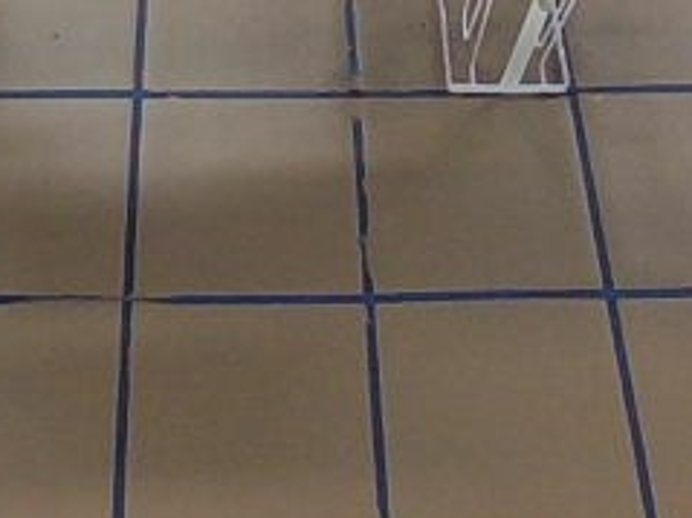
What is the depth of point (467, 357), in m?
1.03
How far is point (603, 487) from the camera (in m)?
0.97
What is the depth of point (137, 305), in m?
1.06
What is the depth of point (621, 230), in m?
1.09
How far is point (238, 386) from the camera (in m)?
1.02
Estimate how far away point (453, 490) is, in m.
0.97
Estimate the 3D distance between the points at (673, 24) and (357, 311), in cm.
51.2
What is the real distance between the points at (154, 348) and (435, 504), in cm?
29.8
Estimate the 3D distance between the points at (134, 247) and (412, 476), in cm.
35.0
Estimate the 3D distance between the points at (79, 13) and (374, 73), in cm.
34.7
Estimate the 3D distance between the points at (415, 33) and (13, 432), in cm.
61.4
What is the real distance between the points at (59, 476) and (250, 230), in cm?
30.4
